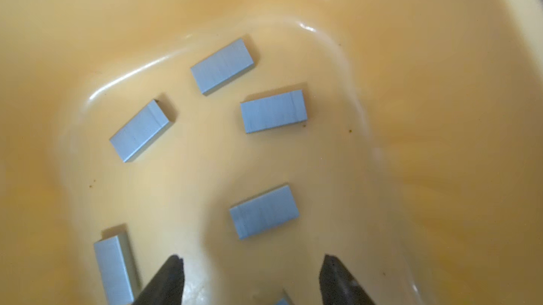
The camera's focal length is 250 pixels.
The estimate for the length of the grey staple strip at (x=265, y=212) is 3 centimetres.
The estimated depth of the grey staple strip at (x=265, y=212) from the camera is 11 centimetres.
